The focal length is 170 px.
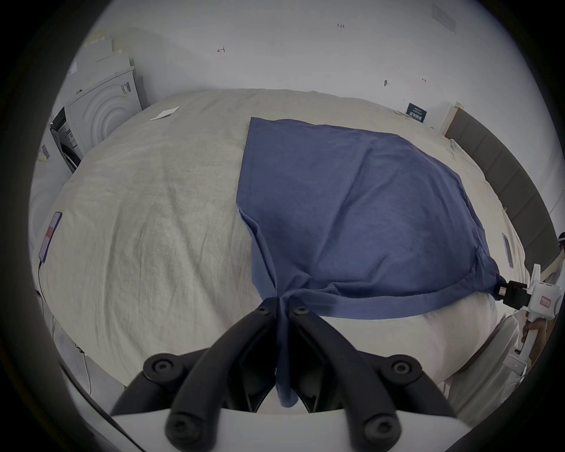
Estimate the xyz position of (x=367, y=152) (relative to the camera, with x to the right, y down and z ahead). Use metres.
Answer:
(0.196, -0.173, 0.333)

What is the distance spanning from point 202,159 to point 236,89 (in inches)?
28.74

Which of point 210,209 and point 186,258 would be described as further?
point 210,209

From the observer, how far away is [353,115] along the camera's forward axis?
506 mm

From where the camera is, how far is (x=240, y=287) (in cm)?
16.8

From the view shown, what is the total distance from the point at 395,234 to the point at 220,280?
24.6 centimetres

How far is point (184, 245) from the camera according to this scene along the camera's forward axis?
18.7cm

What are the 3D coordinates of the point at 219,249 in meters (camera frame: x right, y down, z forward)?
(-0.076, 0.027, 0.190)

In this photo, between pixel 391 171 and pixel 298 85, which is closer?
pixel 391 171

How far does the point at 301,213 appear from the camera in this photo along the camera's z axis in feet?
0.727

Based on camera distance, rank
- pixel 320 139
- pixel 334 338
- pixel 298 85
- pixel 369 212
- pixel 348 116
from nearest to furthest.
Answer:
pixel 334 338 < pixel 369 212 < pixel 320 139 < pixel 348 116 < pixel 298 85

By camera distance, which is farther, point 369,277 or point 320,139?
point 320,139

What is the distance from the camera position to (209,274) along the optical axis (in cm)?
17.2

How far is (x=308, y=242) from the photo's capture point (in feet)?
0.647

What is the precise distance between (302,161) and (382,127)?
449mm

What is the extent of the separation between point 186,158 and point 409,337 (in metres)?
0.467

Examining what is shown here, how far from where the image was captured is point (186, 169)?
261 mm

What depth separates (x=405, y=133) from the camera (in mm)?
487

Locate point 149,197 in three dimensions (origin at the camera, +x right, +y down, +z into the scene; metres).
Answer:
(-0.227, -0.049, 0.223)

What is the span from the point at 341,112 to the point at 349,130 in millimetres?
189

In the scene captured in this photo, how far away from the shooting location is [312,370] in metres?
0.059

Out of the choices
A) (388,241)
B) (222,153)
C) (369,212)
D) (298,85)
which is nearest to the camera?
(388,241)

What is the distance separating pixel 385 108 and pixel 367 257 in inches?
41.25
